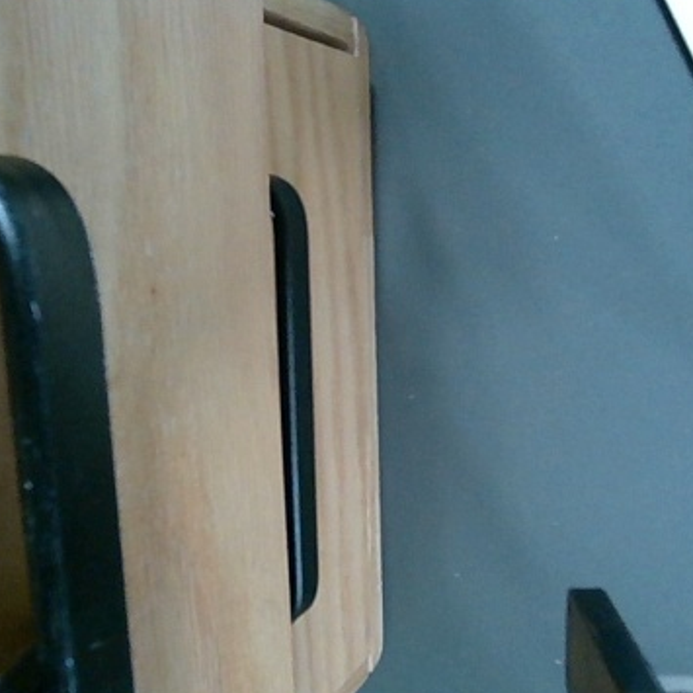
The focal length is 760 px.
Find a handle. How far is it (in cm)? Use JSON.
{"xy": [285, 203], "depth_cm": 26.1}
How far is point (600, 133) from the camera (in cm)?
33.2
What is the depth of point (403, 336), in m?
0.394
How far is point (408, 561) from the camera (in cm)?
41.8
